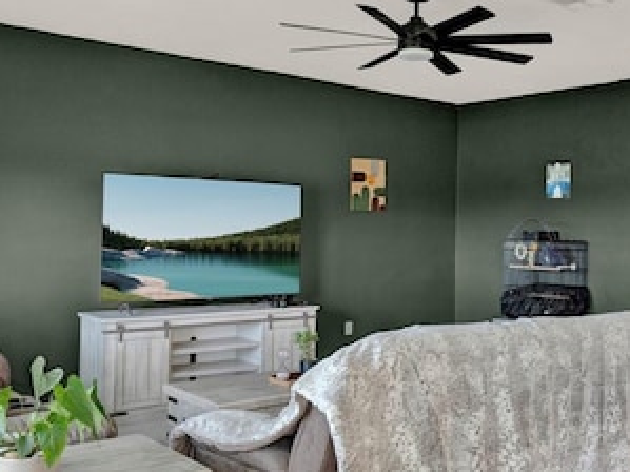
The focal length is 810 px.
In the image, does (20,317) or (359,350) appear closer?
(359,350)

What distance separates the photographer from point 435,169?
795 centimetres

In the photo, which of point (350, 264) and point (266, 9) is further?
point (350, 264)

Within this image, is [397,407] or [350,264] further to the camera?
[350,264]

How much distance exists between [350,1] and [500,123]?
11.4 ft

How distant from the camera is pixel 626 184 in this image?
648 cm

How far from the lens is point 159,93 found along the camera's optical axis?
6322mm

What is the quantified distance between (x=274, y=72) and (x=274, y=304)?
6.34 ft

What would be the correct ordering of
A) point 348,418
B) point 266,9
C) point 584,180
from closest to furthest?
point 348,418, point 266,9, point 584,180

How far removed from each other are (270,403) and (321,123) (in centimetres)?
331

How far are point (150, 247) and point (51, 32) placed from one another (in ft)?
5.30

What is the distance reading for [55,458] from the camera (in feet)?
7.91

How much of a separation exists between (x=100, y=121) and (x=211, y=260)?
4.23ft

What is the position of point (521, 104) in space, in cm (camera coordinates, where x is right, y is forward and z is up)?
(195, 742, 125)

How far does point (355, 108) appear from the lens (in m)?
7.39

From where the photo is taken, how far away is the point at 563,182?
702cm

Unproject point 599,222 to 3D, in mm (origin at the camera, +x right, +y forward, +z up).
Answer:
(2467, 6711, 119)

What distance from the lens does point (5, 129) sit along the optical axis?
5.70 m

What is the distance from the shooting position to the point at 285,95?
6.96 metres

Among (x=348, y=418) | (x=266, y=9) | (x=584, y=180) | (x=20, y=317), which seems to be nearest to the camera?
(x=348, y=418)

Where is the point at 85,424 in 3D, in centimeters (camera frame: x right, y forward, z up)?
(-65, 248, -54)

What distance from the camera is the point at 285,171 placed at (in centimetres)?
699

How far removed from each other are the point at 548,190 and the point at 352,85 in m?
2.03
